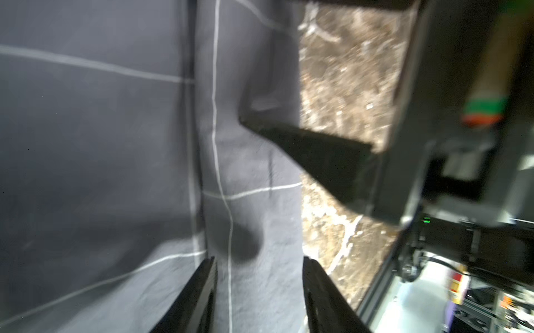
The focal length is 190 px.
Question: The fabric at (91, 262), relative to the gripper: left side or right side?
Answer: left

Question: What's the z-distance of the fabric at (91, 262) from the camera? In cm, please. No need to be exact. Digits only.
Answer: 9

